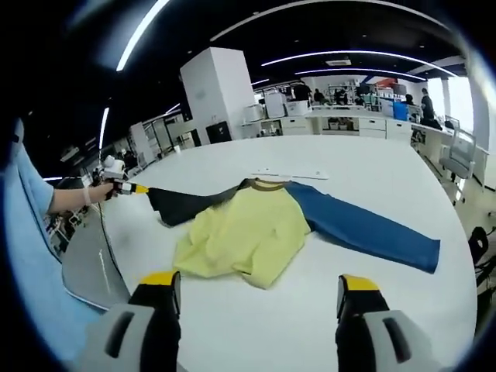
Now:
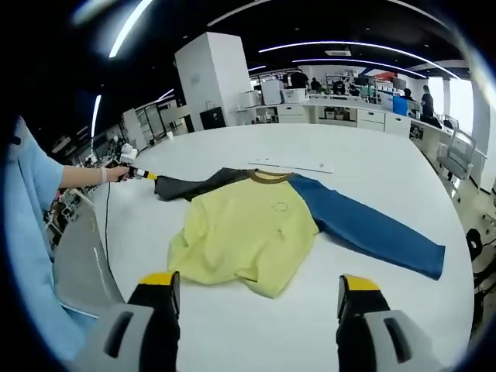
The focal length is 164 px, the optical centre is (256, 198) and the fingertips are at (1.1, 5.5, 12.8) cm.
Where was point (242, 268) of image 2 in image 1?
[239, 262]
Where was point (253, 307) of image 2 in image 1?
[248, 298]
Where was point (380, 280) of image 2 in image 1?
[371, 273]
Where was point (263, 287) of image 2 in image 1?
[256, 280]
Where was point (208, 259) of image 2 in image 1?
[210, 256]
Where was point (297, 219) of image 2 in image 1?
[291, 221]
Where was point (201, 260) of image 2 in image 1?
[204, 256]
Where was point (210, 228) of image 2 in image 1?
[213, 230]
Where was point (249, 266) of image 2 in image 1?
[246, 261]
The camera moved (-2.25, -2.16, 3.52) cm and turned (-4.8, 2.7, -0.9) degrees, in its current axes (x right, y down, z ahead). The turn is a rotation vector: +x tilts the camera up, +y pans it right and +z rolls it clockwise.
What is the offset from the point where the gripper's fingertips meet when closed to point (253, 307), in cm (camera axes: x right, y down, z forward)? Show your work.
Match in image 1: (248, 298)
Lens distortion: too large to triangulate
Depth by eye ≈ 20.1 cm
Right of the camera ≈ -0.4 cm
Down from the camera ≈ 16.0 cm
From the fingertips = (right, down, depth) - fingertips = (-0.4, 16.0, 20.1) - (1.1, 5.5, 12.8) = (-1.5, 10.5, 7.3) cm
If I closed now, would that point be between the fingertips? no
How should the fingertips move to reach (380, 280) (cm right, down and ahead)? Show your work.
Match in image 1: (371, 273)
Lens distortion: too large to triangulate
Depth by eye ≈ 17.9 cm
Right of the camera ≈ 19.7 cm
Down from the camera ≈ 13.0 cm
From the fingertips = (right, down, depth) - fingertips = (19.7, 13.0, 17.9) - (1.1, 5.5, 12.8) = (18.6, 7.5, 5.1) cm
If I closed now, would that point be between the fingertips? no
